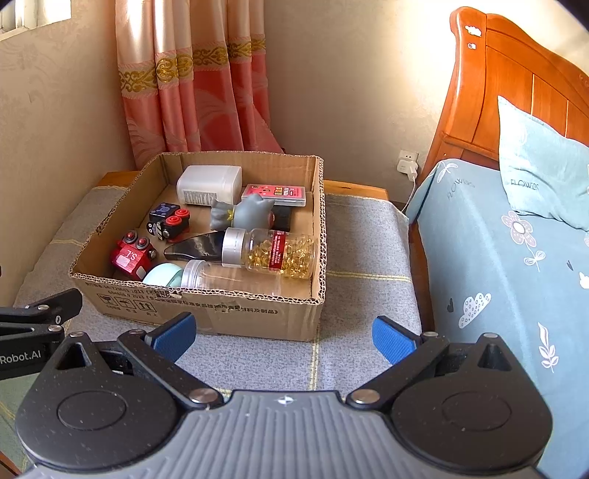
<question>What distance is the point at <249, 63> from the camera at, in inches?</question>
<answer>24.2 inches.</answer>
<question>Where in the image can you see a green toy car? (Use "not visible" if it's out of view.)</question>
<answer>not visible</answer>
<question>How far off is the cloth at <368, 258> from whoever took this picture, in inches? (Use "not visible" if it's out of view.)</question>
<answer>13.7 inches.</answer>
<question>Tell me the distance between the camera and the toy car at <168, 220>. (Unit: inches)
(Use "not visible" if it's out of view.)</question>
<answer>12.1 inches.</answer>
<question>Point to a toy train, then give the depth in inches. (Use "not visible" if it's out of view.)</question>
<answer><131, 258>, 10.8 inches</answer>
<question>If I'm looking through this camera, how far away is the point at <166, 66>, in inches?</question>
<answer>15.5 inches.</answer>
